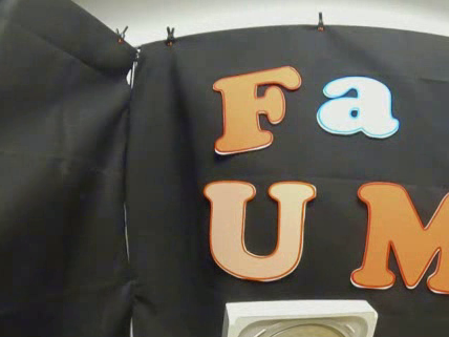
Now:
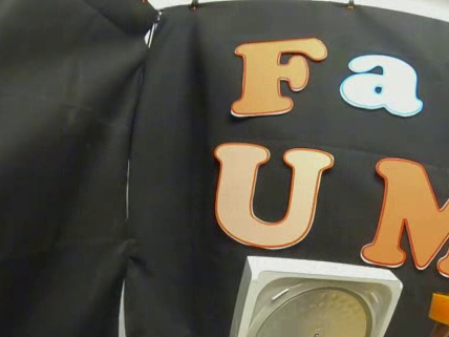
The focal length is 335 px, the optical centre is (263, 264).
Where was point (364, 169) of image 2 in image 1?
[347, 196]
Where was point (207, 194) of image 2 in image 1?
[201, 232]
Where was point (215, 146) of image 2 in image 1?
[204, 185]
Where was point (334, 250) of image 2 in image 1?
[325, 277]
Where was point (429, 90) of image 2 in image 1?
[404, 108]
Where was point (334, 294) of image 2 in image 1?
[310, 329]
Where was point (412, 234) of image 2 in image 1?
[399, 255]
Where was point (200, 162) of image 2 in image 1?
[192, 201]
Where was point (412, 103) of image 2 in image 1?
[389, 123]
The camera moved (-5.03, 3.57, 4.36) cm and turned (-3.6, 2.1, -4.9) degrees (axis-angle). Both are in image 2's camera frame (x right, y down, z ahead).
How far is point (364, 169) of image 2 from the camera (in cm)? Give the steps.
In image 1: (347, 196)
Lens distortion: too large to triangulate
Depth by eye ≈ 80.4 cm
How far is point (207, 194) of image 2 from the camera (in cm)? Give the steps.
In image 1: (201, 232)
Lens distortion: too large to triangulate
Depth by eye ≈ 91.3 cm
